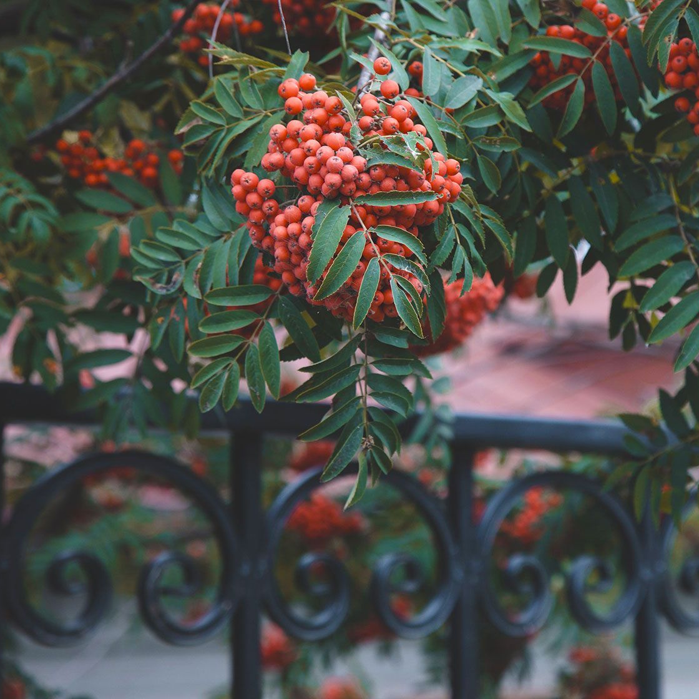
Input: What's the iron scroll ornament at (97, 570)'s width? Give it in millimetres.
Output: approx. 155 mm
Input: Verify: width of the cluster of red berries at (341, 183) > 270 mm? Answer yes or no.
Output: no
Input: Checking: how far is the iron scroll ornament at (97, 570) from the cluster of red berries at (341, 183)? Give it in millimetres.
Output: approx. 401 mm
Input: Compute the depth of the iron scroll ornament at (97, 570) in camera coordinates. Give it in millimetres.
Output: approx. 941 mm
